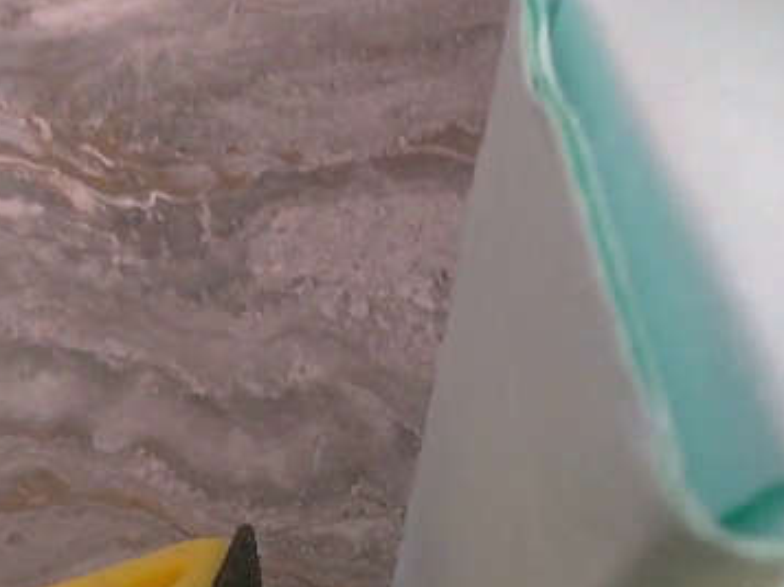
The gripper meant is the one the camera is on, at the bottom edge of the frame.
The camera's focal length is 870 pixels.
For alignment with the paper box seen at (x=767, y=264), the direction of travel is right.
